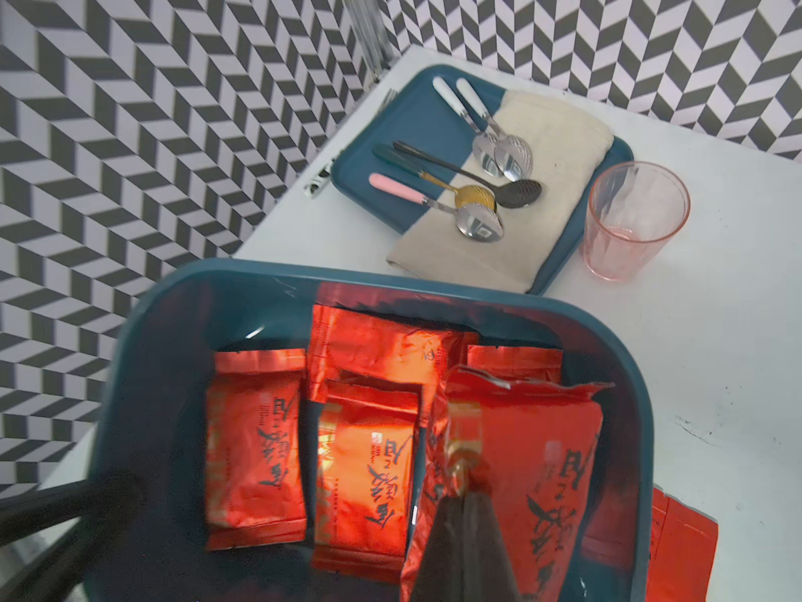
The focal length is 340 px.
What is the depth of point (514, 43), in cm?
41.7
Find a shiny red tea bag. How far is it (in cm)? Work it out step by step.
Pixel: (252, 473)
Edges: (206, 450), (298, 449)
Apparent size = sqrt((298 - 206)**2 + (450 - 449)**2) = 92 px
Actual size ~ 5.3 cm
Distance = focal length * actual size / apparent size = 340 * 5.3 / 92 = 19.6 cm
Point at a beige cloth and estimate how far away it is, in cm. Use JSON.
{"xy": [570, 141], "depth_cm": 36.9}
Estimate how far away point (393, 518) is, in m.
0.185
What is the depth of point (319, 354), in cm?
19.5
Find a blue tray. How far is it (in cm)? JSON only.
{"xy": [416, 120], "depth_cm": 44.7}
